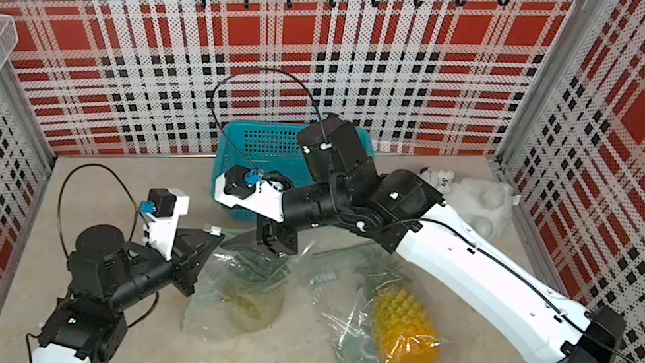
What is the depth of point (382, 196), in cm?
51.8
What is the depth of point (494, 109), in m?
1.172
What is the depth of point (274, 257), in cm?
64.1
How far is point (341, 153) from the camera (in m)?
0.534
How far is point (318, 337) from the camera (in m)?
0.932
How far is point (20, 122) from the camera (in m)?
1.127
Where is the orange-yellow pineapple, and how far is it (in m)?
(407, 330), 0.826 m
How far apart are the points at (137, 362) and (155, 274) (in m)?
0.343
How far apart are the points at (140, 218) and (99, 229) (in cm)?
5.5
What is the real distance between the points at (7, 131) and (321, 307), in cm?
80.5
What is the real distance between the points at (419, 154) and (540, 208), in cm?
31.2
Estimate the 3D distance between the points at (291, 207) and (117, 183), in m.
0.222
